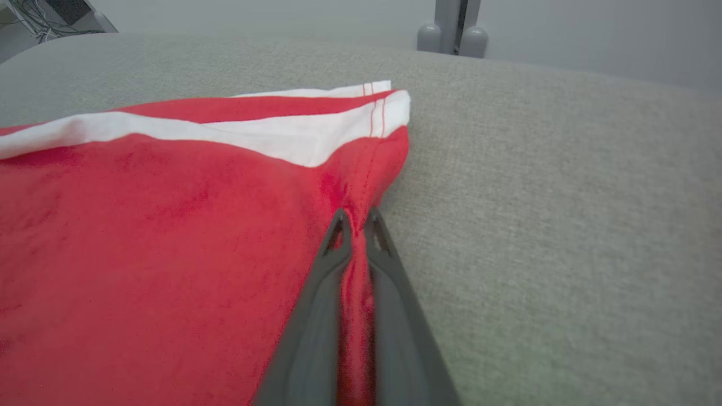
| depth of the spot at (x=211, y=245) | 12.0 cm |
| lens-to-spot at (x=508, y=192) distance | 12.8 cm |
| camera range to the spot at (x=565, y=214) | 11.9 cm |
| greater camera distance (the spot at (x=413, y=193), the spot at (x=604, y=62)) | the spot at (x=604, y=62) |
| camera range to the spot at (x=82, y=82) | 25.4 cm |
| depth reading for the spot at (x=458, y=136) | 15.3 cm |
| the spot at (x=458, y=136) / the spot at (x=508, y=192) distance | 4.2 cm |
